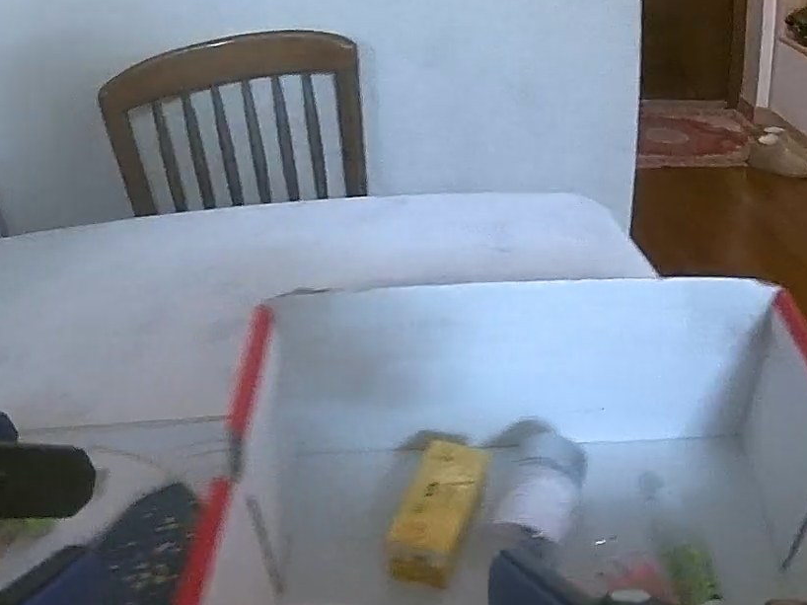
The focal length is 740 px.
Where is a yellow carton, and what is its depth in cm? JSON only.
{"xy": [425, 534], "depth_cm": 33.6}
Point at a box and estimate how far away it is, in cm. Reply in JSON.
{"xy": [695, 383], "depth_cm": 36.6}
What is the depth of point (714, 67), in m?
2.46
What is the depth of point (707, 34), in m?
2.38
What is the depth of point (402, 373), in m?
0.39
